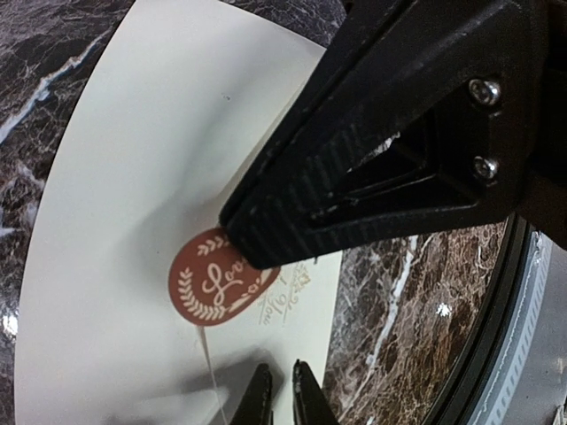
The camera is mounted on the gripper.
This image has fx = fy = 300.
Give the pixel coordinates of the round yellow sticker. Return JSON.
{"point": null}
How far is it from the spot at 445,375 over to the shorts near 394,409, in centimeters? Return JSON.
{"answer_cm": null}
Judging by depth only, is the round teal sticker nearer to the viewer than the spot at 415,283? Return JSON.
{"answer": null}
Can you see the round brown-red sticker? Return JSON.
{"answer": true}
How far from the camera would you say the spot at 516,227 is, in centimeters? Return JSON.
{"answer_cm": 21.6}
